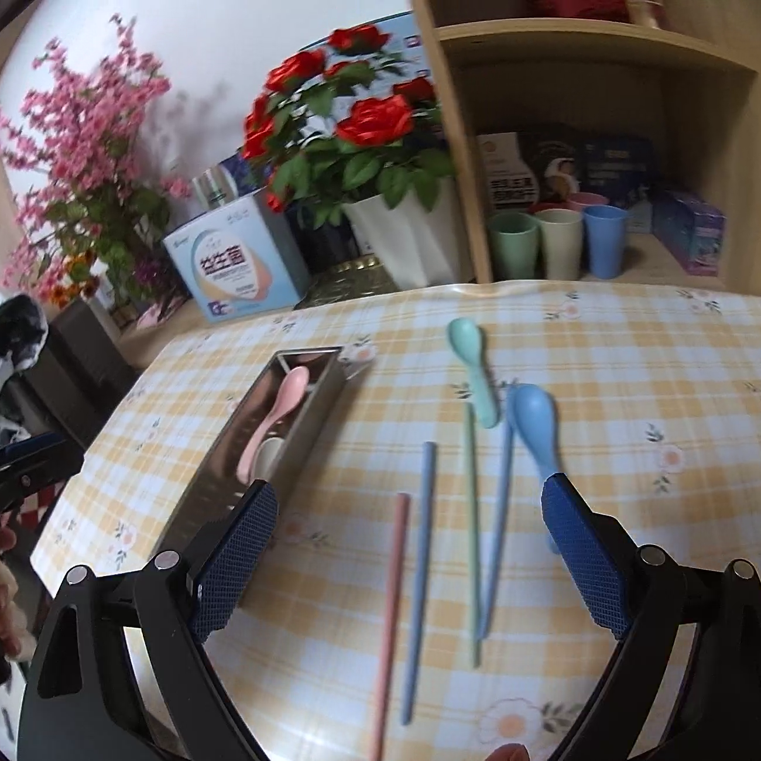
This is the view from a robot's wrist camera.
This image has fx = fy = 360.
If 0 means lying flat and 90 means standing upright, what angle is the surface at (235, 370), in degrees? 0 deg
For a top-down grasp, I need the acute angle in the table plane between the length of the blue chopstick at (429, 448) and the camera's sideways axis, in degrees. 75 deg
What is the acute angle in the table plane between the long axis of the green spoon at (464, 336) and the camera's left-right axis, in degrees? 86 deg
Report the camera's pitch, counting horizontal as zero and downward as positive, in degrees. 39 deg
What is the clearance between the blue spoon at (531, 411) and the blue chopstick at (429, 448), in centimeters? 6.7 cm
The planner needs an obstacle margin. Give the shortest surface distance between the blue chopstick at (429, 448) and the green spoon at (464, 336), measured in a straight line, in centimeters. 4.7 cm
